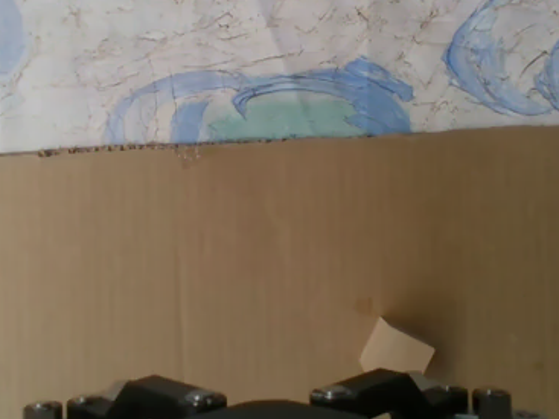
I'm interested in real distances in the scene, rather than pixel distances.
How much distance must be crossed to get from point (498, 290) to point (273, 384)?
0.486 ft

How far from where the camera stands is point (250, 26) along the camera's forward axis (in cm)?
41.9

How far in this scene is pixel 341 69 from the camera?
0.421 m

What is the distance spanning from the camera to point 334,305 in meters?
0.418

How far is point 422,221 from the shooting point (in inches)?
16.47

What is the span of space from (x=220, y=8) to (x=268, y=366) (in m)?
0.220

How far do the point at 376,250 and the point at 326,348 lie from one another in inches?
2.61

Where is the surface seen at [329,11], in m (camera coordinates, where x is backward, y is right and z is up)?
(-0.419, 0.031, 0.122)

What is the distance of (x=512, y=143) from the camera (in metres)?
0.420

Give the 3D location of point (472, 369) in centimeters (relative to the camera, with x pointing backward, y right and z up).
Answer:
(-42.1, 11.7, -9.7)

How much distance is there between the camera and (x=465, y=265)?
0.419 m

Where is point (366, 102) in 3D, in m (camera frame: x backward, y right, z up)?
(-0.421, 0.054, 0.066)

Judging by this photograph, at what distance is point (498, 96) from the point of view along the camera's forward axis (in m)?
0.422

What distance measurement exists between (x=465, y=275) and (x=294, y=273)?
0.340 ft

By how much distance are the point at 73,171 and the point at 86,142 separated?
19mm

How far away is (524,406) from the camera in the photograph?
0.422 m

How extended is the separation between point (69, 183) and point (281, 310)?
149 mm

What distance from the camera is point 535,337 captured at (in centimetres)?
42.1
